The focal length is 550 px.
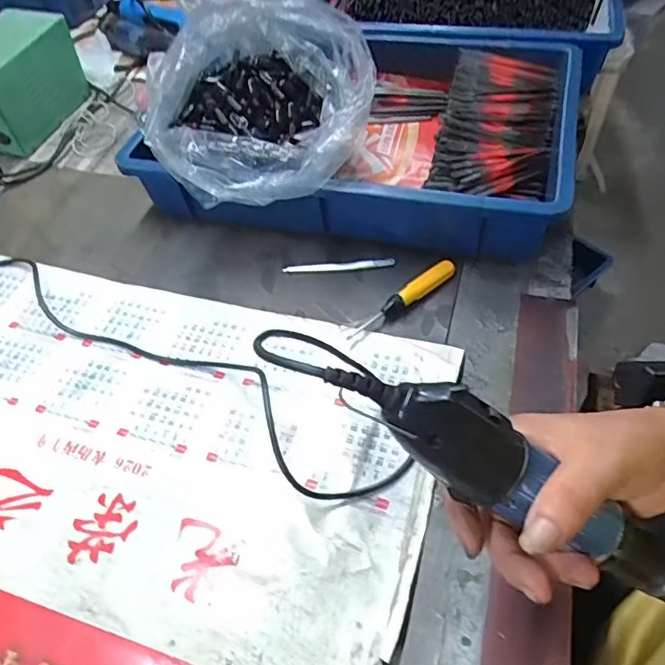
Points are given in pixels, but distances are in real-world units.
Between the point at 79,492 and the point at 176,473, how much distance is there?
0.246 feet

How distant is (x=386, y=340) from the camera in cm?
47.5

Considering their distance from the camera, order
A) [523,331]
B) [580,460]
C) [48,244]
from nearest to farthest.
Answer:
1. [580,460]
2. [523,331]
3. [48,244]

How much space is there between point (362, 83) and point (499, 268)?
0.209 metres

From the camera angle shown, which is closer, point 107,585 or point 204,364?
point 107,585

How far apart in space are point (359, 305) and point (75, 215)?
1.188 ft

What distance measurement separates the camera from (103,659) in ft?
1.144

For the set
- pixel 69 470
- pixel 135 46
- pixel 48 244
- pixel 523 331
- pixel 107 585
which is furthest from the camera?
pixel 135 46

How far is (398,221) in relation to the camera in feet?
1.674

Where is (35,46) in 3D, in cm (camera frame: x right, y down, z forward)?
(-35.7, -34.4, 66.4)

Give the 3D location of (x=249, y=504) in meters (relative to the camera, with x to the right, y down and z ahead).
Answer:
(-0.060, 0.125, 0.400)

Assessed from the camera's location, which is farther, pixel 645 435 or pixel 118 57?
pixel 118 57

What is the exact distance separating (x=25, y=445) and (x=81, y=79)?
0.560 metres

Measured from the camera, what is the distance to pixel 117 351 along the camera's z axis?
0.502m

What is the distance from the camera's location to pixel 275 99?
585mm

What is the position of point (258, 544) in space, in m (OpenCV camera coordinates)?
(-0.052, 0.147, 0.383)

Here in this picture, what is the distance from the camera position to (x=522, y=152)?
0.522 meters

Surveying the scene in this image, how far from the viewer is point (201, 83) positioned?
60.0cm

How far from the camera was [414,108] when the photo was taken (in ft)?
2.243

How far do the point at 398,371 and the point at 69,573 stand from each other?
284 mm

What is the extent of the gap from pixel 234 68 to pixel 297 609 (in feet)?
1.739

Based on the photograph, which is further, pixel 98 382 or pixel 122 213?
pixel 122 213

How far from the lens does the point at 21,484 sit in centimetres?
42.9
